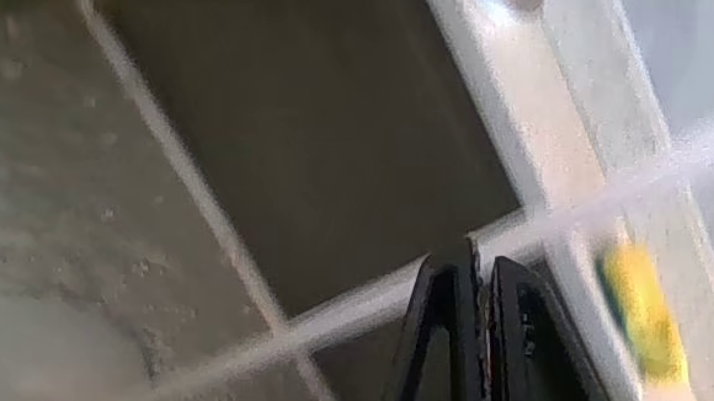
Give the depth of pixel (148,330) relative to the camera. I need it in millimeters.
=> about 505 millimeters
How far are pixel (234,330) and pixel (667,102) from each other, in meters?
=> about 0.333 meters
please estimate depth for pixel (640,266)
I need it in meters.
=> about 0.500 meters
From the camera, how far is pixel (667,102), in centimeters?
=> about 53.5 centimeters
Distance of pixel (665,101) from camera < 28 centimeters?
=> nope
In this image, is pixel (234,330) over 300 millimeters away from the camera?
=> yep
